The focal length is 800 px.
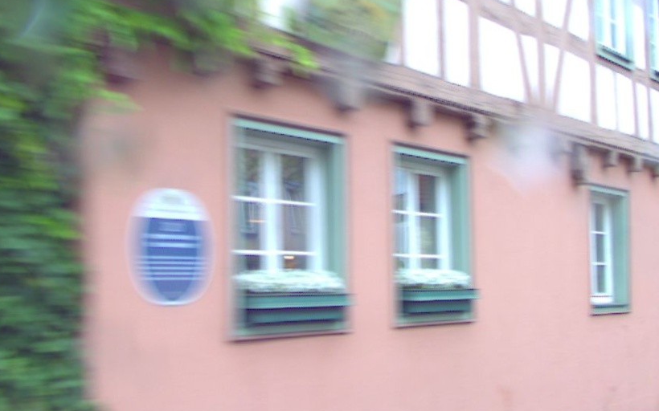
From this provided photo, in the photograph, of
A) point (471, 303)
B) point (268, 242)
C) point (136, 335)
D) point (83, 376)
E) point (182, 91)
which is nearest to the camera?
point (83, 376)

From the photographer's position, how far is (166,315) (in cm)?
435

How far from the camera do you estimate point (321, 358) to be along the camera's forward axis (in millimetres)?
5297

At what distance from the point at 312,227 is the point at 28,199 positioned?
2.25 meters

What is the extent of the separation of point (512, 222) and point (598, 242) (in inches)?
108

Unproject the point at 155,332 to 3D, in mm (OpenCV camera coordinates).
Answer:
(-957, 673, 4275)

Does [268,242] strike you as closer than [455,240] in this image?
Yes

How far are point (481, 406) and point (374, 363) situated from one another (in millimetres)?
1499

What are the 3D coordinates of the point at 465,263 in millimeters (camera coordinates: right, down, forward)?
(1099, 475, 6806)

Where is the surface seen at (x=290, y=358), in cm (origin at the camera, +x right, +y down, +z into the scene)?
(-25, 95, 509)

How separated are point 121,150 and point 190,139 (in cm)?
50

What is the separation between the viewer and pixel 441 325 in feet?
21.0

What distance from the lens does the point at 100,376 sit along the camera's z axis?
3.97m

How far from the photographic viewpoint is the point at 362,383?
5607mm

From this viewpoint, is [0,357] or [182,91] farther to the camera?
[182,91]

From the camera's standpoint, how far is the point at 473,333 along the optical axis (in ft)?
22.1

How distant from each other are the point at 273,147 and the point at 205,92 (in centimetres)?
82

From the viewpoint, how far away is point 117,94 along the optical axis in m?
4.21

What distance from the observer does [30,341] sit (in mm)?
3747

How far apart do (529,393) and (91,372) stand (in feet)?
15.2

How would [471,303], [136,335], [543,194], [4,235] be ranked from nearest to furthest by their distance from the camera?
[4,235] < [136,335] < [471,303] < [543,194]

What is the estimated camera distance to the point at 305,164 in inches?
228

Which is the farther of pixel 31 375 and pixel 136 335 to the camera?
pixel 136 335
